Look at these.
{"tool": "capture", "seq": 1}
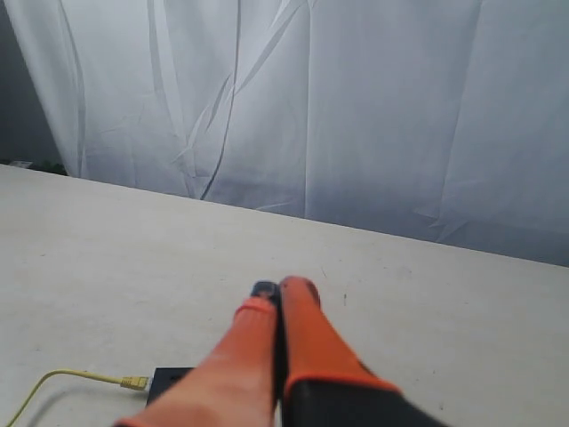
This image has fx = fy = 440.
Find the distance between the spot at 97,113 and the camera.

It's 93.1 centimeters away.

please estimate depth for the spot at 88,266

The depth is 65.7 centimeters.

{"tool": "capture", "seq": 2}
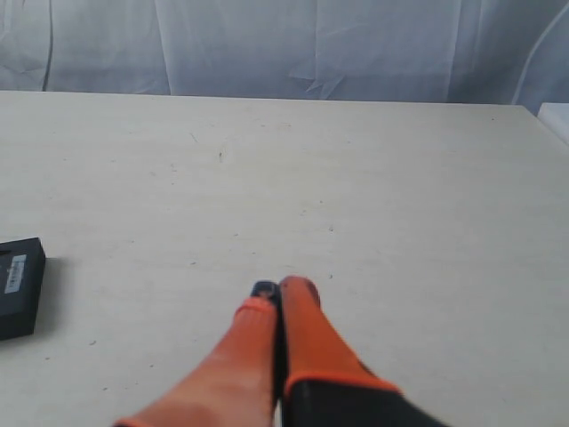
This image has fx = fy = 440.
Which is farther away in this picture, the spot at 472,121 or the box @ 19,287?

The spot at 472,121 is farther.

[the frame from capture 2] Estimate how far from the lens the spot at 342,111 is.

The depth is 63.5 centimeters.

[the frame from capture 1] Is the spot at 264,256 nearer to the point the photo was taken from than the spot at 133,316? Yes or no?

no

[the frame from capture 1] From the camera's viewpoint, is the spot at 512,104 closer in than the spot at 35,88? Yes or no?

yes

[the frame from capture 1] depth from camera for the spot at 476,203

73.4 centimeters from the camera.

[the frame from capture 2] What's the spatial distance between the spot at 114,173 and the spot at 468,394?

My estimate is 40.1 centimeters.

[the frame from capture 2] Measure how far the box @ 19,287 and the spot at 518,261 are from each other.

Around 40.5 centimeters.

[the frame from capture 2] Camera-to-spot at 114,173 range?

The camera is 49.2 centimeters from the spot at 114,173.

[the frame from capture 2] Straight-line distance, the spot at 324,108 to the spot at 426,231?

Estimated: 28.9 centimeters.

